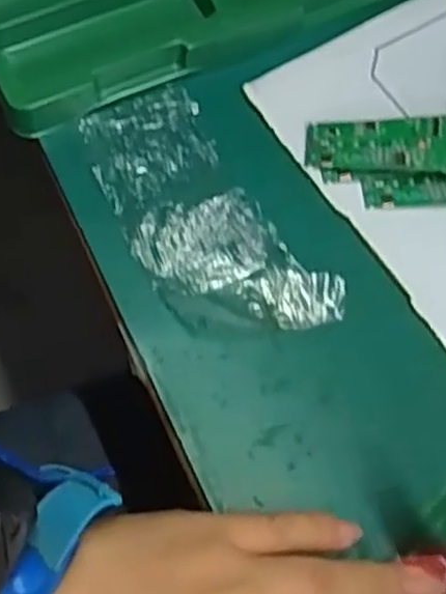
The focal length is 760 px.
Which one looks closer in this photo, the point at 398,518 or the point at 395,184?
the point at 398,518

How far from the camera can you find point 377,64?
396 mm

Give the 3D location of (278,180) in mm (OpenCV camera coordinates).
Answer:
(26, -56, 367)

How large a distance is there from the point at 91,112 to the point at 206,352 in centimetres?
13.5

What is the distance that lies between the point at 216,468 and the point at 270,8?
235 mm

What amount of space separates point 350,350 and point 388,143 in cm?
10.2

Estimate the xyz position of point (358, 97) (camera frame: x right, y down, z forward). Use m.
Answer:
(0.068, -0.101, 0.389)

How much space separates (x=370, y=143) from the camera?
368mm

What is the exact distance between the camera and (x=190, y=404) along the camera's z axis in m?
0.33

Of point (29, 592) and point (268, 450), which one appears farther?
point (268, 450)

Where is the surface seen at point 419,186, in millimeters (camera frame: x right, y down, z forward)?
(92, -53, 368)

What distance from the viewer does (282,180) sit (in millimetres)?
367

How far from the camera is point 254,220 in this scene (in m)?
0.35

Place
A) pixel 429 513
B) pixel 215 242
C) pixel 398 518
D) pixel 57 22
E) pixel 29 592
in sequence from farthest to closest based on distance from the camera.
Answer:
1. pixel 57 22
2. pixel 215 242
3. pixel 398 518
4. pixel 429 513
5. pixel 29 592

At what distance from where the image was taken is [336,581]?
0.27 meters

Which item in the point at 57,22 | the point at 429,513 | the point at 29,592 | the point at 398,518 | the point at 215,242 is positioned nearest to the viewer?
the point at 29,592

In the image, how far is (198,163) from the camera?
1.219 ft

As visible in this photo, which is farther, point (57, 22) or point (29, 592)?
point (57, 22)

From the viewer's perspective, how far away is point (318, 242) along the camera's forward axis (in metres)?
0.36

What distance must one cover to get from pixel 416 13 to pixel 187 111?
137 millimetres

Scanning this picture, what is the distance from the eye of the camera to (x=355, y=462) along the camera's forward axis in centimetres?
32.2

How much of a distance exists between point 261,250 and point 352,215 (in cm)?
4.8
